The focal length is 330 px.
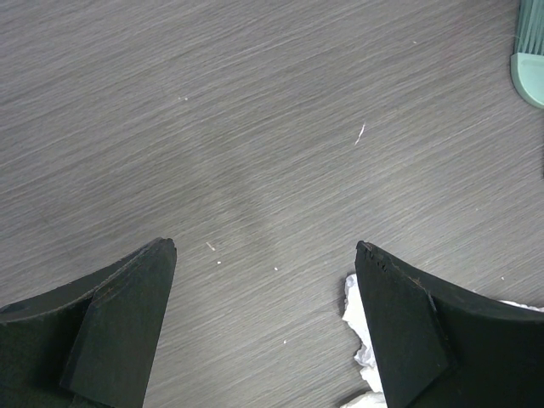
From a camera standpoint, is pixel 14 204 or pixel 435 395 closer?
pixel 435 395

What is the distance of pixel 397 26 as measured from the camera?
340 millimetres

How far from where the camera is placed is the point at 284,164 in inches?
12.95

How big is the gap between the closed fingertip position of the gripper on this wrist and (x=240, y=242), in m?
0.178

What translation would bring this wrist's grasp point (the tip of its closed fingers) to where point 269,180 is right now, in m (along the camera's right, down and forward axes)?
(0.000, -0.043, 0.178)

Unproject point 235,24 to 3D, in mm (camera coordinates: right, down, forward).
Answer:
(-37, -179, 326)

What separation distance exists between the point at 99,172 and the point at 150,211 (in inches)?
2.35

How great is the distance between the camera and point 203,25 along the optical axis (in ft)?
1.060

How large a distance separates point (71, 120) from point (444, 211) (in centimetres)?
37.8

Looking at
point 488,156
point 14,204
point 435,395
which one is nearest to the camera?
point 435,395

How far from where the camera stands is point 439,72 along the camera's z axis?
1.129ft

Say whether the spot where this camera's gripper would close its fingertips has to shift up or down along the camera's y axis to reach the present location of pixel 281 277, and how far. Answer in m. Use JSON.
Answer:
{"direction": "down", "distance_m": 0.052}

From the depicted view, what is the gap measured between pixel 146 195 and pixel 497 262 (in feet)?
1.196

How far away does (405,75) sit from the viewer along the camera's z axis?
0.341 metres

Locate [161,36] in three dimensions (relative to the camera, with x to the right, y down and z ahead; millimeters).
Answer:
(-108, -164, 319)

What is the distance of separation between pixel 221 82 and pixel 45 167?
0.183 meters

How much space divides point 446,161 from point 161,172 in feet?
0.946

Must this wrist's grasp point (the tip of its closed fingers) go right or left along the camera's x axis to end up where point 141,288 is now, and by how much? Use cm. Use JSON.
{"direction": "left", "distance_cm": 4.1}

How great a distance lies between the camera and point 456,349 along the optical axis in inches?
2.75

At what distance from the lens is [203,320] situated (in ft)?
1.052

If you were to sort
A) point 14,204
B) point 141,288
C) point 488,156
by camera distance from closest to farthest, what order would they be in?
point 141,288
point 14,204
point 488,156

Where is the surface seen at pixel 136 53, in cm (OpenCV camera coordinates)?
(-13.1, -14.6, 31.7)

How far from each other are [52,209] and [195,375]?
20.8cm

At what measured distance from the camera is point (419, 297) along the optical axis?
0.284ft

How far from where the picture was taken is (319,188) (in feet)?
1.088

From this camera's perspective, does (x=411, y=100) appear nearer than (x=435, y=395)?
No

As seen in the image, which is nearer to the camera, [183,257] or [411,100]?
[183,257]
